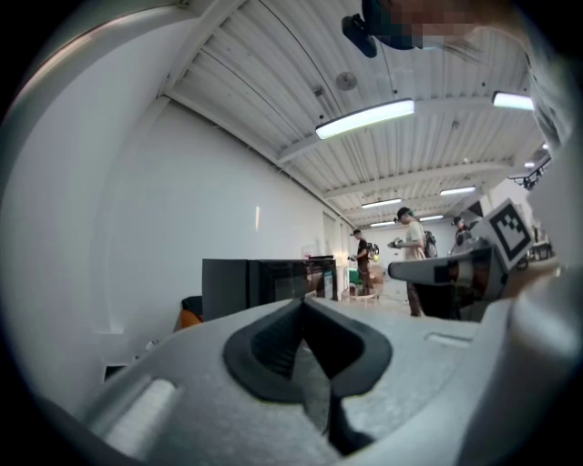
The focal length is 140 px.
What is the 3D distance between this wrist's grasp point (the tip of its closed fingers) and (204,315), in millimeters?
516

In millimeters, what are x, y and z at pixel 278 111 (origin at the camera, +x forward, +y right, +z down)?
(1448, -229, -1564)

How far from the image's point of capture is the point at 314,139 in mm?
1773

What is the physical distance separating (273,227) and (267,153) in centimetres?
118.7

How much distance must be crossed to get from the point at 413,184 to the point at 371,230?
7.649 feet

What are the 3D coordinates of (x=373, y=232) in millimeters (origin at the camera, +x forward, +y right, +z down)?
(4873, 2959, 51)

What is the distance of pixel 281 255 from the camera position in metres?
2.215

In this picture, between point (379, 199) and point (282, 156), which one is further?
point (379, 199)

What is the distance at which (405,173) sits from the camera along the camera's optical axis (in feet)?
8.450

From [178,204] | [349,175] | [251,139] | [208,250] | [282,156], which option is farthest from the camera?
[349,175]

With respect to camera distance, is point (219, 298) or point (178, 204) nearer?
point (219, 298)

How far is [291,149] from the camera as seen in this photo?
2.009 meters

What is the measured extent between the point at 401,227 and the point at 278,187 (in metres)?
4.784

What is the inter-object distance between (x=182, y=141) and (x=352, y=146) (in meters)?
2.452

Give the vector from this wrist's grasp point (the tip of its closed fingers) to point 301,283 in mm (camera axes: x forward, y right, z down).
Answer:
(246, 9, 88)

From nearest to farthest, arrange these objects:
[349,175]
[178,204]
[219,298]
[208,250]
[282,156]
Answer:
1. [219,298]
2. [178,204]
3. [208,250]
4. [282,156]
5. [349,175]

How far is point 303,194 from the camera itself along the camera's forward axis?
3015mm

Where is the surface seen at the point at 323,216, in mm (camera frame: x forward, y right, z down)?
(3760, 778, -421)

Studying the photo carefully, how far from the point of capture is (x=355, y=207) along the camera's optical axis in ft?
14.884

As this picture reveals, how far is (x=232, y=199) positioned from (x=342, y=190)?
8.829 ft

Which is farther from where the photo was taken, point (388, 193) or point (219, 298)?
point (388, 193)

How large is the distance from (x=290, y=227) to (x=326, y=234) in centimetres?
160.0

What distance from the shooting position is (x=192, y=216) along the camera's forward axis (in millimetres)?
1203

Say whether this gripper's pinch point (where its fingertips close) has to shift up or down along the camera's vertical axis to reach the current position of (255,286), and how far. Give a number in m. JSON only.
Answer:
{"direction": "down", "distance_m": 0.055}

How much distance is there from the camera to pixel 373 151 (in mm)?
2104

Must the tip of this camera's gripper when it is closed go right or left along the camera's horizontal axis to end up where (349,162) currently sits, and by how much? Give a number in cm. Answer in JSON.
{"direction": "right", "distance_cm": 104.6}

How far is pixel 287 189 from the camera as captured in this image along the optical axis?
2.564 m
